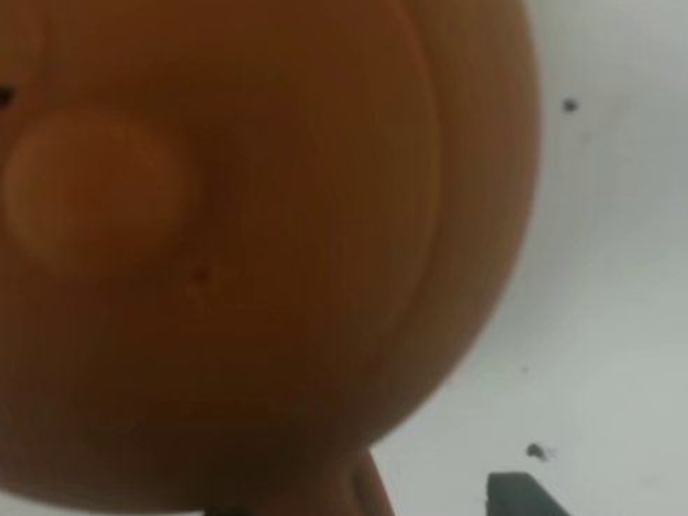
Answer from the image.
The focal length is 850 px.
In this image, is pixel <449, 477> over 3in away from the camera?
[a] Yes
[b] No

[a] Yes

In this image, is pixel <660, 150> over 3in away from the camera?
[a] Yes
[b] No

[a] Yes

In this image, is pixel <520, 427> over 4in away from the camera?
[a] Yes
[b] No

[a] Yes

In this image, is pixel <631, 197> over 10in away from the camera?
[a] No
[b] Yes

[a] No

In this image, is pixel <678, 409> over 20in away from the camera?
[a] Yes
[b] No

[b] No

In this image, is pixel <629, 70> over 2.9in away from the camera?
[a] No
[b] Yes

[b] Yes

